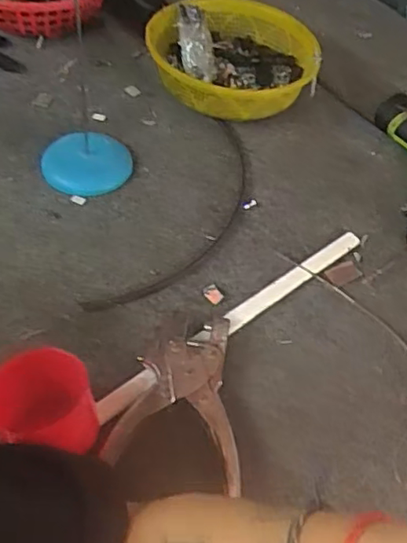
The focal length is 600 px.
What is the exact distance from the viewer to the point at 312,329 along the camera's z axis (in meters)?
0.519

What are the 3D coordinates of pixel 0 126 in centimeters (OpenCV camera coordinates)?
(-20.4, -14.6, 62.3)

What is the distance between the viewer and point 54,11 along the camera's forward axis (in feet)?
2.132

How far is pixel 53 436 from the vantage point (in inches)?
15.14

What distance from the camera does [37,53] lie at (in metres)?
0.691

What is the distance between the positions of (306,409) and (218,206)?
0.709ft

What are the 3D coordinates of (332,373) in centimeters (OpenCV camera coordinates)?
(10.6, 8.4, 49.5)

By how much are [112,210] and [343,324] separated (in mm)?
237

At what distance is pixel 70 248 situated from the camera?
54.0cm

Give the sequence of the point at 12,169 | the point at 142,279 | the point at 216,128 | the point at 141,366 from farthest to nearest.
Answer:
the point at 216,128, the point at 12,169, the point at 142,279, the point at 141,366

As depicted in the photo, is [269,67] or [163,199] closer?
[163,199]

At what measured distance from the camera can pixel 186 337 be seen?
0.475 metres

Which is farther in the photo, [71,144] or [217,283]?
[71,144]

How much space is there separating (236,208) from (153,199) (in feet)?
0.264

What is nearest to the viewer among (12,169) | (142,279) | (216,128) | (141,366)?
(141,366)

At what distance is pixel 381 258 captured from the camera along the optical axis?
0.571 metres

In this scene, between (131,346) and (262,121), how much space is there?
0.319 meters

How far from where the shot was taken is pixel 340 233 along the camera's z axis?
0.586 metres

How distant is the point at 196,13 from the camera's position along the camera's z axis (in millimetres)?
660

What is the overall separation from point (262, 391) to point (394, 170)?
313 mm

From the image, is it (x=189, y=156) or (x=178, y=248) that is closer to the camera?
(x=178, y=248)

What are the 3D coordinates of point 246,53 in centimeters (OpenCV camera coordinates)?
(5.1, -26.0, 70.5)

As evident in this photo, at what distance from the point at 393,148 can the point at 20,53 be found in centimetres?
43.5
